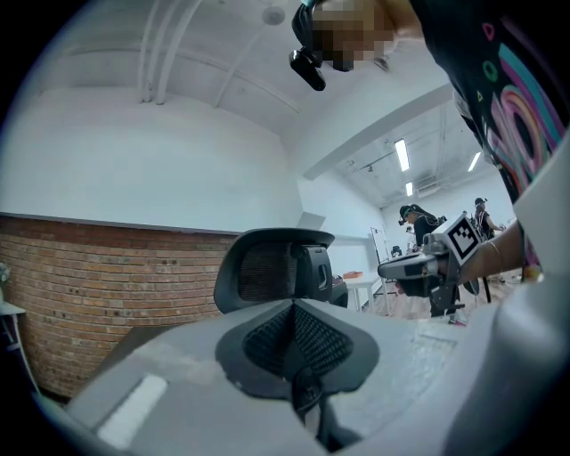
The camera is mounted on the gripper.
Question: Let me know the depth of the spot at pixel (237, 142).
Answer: The depth is 49.2 in.

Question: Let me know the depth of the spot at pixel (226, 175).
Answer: The depth is 42.7 in.

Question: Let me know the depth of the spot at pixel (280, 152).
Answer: The depth is 63.8 in.

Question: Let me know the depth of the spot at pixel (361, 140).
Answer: The depth is 39.5 in.

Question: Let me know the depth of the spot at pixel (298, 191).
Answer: The depth is 51.9 in.

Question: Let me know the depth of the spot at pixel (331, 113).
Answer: The depth is 44.0 in.

